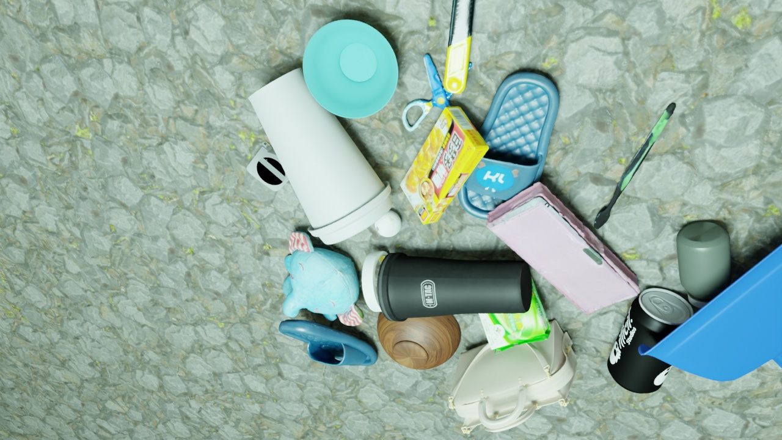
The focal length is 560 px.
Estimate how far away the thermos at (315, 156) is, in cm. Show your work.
Opposite edges: (286, 73), (360, 233)
Physical size parallel to the image plane ≈ 24.1 cm
Apparent size = √((360 - 286)² + (233 - 73)²) = 176 px
Depth = focal length × physical size / apparent size = 560 × 24.1 / 176 = 76.7 cm
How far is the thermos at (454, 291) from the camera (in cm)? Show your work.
Opposite edges: (377, 286), (531, 286)
Physical size parallel to the image plane ≈ 22.6 cm
Apparent size = 531 - 377 = 154 px
Depth = focal length × physical size / apparent size = 560 × 22.6 / 154 = 82.2 cm
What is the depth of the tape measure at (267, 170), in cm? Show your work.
Opposite edges: (254, 154), (285, 184)
Physical size parallel to the image plane ≈ 6.6 cm
Apparent size = √((285 - 254)² + (184 - 154)²) = 43 px
Depth = focal length × physical size / apparent size = 560 × 6.6 / 43 = 86.0 cm
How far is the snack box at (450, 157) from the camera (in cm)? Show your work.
Opposite edges: (471, 122), (412, 206)
Physical size parallel to the image plane ≈ 13.6 cm
Apparent size = √((471 - 412)² + (206 - 122)²) = 103 px
Depth = focal length × physical size / apparent size = 560 × 13.6 / 103 = 73.9 cm
